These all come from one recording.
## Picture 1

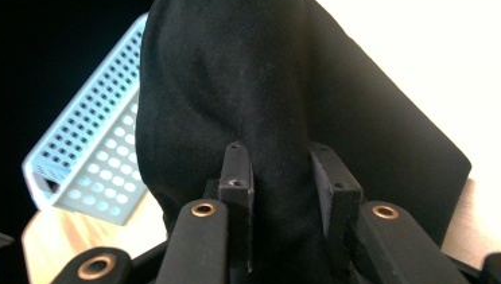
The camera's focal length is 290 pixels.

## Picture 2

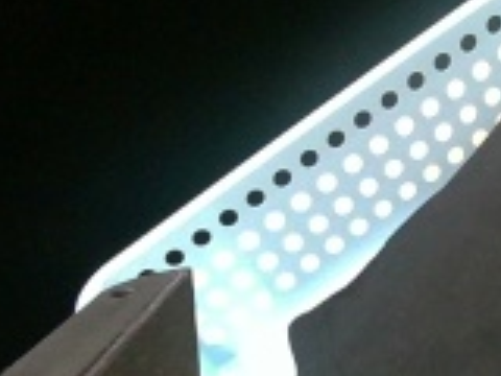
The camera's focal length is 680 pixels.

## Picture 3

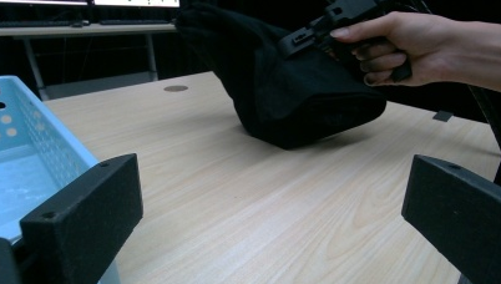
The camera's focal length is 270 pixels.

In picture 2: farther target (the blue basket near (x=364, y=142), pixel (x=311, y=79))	Pixel (x=311, y=79).
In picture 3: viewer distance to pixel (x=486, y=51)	262 millimeters.
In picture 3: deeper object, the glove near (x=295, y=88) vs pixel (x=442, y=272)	The glove near (x=295, y=88).
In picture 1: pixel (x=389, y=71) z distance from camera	235 millimeters.
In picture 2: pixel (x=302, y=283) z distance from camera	339 millimeters.
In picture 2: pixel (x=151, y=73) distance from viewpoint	948 millimeters.
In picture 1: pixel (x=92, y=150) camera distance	289 millimeters.
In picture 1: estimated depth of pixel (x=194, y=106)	105 millimeters.
